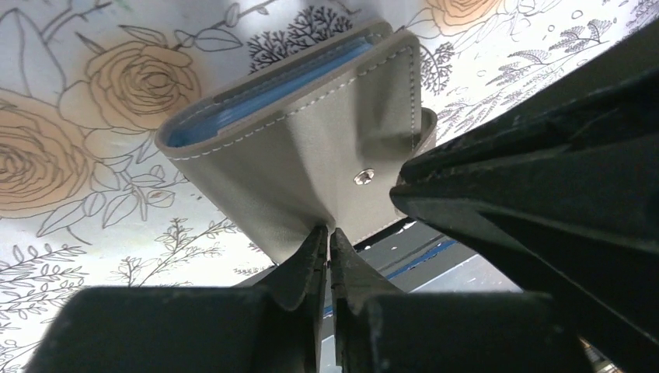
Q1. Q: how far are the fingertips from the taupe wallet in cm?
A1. 6.1 cm.

